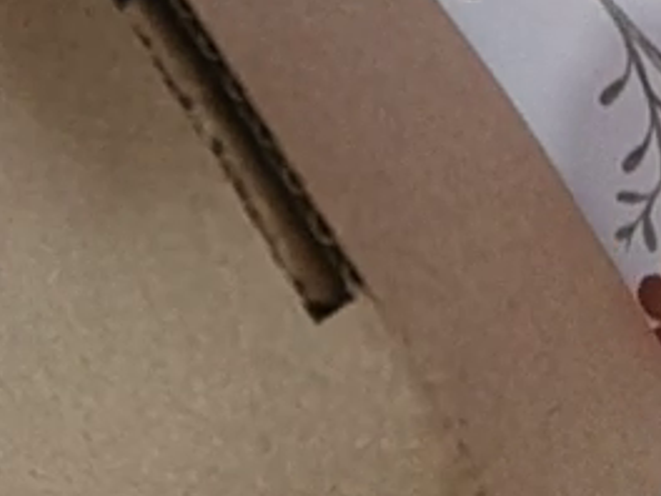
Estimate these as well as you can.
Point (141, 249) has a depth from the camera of 68 millimeters.
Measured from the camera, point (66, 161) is 70 millimeters away.
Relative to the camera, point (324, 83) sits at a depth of 70 millimeters.
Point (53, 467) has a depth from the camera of 78 millimeters.
